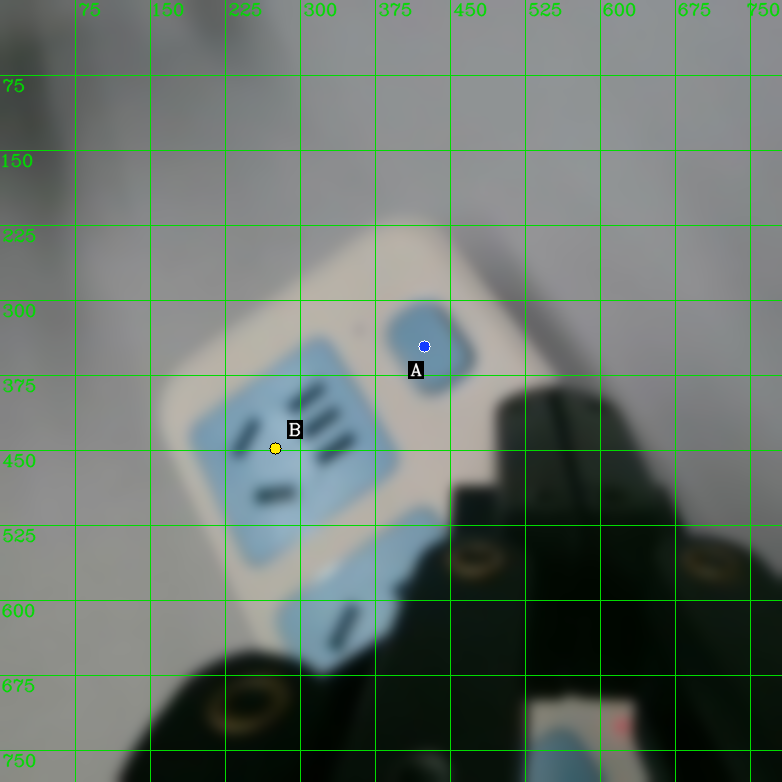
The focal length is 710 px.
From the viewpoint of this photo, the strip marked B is 5.3 inches away.
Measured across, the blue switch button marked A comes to 0.5 inches.
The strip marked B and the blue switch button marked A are 1.4 inches apart.
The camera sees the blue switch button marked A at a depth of 5.3 inches.
